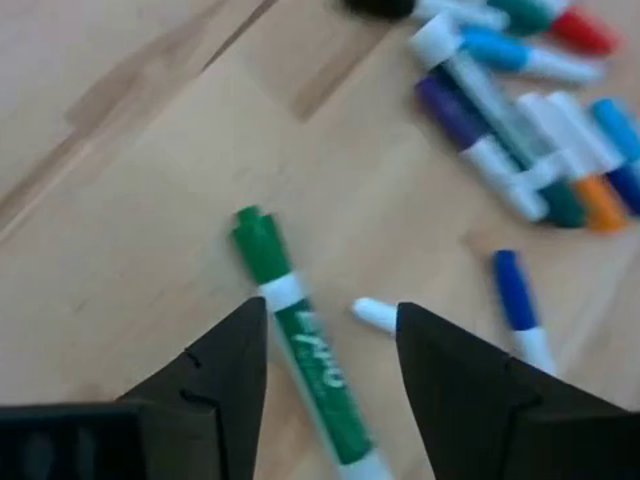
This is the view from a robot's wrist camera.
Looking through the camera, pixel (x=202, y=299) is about 0.160 m away.
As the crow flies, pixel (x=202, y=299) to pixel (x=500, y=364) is 0.114 m.
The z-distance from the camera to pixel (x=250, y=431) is 0.083 m.
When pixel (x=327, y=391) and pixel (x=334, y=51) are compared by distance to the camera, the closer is pixel (x=327, y=391).
